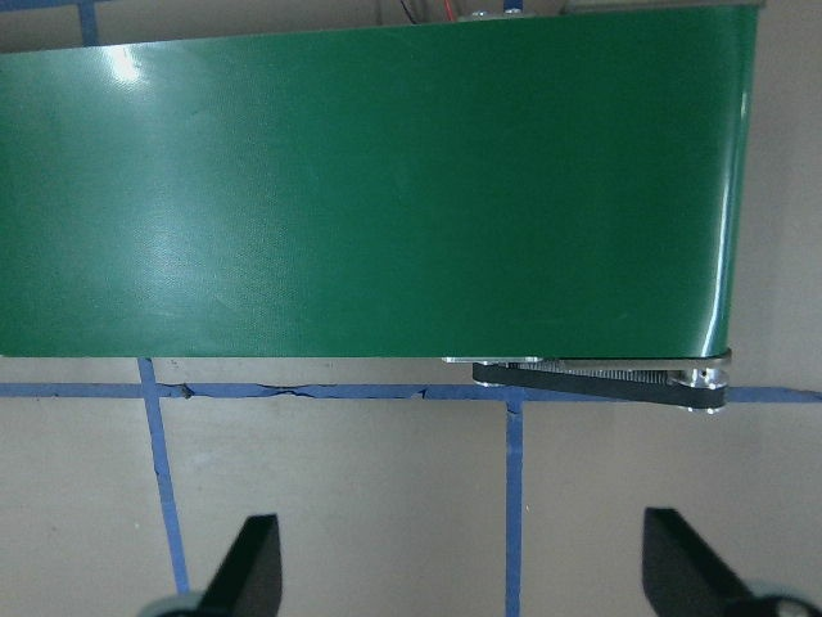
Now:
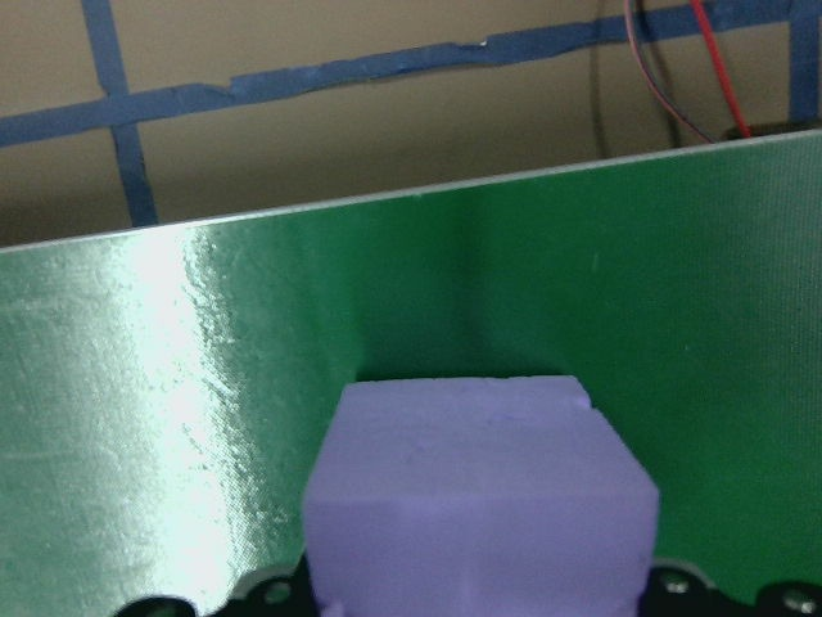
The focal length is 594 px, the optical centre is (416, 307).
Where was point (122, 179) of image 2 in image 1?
[83, 38]
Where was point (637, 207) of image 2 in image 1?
[336, 60]
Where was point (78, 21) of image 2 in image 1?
out of view
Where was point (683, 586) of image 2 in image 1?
on the gripper
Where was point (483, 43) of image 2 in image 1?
out of view
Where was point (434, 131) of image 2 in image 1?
[278, 24]
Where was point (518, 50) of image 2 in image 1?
out of view
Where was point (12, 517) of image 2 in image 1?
out of view
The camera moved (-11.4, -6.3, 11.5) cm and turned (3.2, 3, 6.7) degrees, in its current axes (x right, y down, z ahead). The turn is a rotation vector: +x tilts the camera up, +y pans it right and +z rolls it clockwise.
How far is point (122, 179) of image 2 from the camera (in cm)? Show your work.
In image 1: (83, 38)
Lens distortion: small
Without the rotation = (83, 38) rotated by (-3.2, -3, -6.7) degrees = (21, 111)
Parallax in x = 21 − 122 = -101 px
Pixels from centre = 21 − 416 = -395 px
Depth = (focal length × move right − pixels from centre × move ahead) ÷ parallax = (594 × (-11.4) − (-395) × 11.5) ÷ (-101) = (-6771.6 − (-4542.5)) ÷ (-101) = -2229.1 ÷ (-101) = 22.1 cm
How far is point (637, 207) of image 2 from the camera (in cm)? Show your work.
In image 1: (336, 60)
Lens distortion: small
Without the rotation = (336, 60) rotated by (-3.2, -3, -6.7) degrees = (280, 108)
Parallax in x = 280 − 637 = -357 px
Pixels from centre = 280 − 416 = -136 px
Depth = (focal length × move right − pixels from centre × move ahead) ÷ parallax = (594 × (-11.4) − (-136) × 11.5) ÷ (-357) = (-6771.6 − (-1564)) ÷ (-357) = -5207.6 ÷ (-357) = 14.6 cm
